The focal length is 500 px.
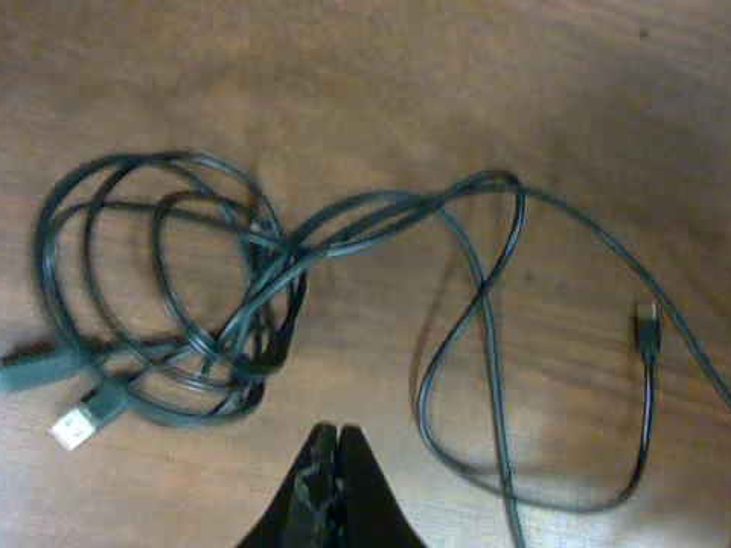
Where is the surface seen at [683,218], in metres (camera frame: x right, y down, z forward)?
(0.157, -0.027, 0.248)

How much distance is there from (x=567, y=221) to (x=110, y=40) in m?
0.216

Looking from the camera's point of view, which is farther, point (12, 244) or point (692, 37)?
point (692, 37)

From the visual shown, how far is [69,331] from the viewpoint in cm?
19.8

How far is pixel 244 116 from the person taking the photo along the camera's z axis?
20.9cm

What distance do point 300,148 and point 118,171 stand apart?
76 millimetres

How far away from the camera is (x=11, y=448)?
0.646 ft

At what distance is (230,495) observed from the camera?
0.214 m

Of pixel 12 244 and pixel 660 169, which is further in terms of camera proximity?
pixel 660 169

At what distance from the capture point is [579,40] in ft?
0.772

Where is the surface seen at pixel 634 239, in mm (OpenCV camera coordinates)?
(131, -17, 244)

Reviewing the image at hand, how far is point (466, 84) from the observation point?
226 millimetres

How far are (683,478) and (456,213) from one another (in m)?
0.180

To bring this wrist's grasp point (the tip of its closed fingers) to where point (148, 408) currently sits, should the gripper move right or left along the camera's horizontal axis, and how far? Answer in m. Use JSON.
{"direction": "left", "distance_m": 0.088}

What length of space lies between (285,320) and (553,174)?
0.465ft

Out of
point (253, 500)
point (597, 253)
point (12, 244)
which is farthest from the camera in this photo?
point (597, 253)

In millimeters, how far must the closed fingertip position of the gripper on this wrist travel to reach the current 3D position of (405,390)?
135

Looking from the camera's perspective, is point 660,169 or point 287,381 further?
point 660,169

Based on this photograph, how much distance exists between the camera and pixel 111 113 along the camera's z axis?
20.0 centimetres

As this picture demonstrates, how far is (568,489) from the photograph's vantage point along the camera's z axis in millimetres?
243

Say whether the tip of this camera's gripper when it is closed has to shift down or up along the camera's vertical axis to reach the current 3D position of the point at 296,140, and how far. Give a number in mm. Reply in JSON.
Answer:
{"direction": "up", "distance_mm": 92}

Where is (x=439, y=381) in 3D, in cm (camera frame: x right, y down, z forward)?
(3.4, 4.9, 22.9)

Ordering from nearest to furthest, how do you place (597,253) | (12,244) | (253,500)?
(12,244) → (253,500) → (597,253)

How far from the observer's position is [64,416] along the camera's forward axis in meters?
0.200

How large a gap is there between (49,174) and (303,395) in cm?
14.0

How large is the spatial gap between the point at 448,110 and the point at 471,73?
0.020 m

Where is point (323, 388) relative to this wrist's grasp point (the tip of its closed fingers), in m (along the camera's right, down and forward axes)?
(-0.014, 0.017, 0.124)
